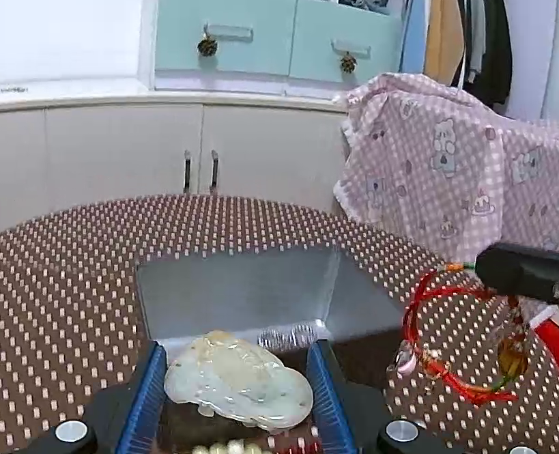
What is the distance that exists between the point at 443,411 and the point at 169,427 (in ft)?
0.574

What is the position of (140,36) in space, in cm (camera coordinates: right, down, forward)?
(-41.3, -59.4, 115.9)

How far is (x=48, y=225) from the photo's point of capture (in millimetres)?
399

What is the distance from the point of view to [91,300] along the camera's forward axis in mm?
300

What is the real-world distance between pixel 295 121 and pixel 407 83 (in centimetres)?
35.2

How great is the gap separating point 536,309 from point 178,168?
1.049 metres

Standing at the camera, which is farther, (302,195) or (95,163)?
(302,195)

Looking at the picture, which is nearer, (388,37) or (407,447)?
(407,447)

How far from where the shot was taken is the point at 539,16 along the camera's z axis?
115.5 centimetres

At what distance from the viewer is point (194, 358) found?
112mm

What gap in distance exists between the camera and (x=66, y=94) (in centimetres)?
88.1

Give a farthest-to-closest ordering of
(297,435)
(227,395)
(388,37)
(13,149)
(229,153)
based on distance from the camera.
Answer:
1. (388,37)
2. (229,153)
3. (13,149)
4. (297,435)
5. (227,395)

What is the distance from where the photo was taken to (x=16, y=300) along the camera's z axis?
280 mm

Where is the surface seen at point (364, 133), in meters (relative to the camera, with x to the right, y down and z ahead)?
(0.232, -0.254, 1.114)

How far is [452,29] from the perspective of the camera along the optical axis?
1.143 metres

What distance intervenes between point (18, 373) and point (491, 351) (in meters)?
0.353

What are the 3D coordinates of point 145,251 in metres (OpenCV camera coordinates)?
(-0.125, 0.022, 0.381)

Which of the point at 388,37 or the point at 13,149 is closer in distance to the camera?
the point at 13,149

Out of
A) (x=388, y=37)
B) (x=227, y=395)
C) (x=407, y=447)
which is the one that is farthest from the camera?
(x=388, y=37)

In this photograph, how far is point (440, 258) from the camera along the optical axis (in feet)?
1.478

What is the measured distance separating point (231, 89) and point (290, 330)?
89.6 centimetres

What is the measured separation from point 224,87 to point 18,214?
614 millimetres

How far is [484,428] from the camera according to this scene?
0.760 ft
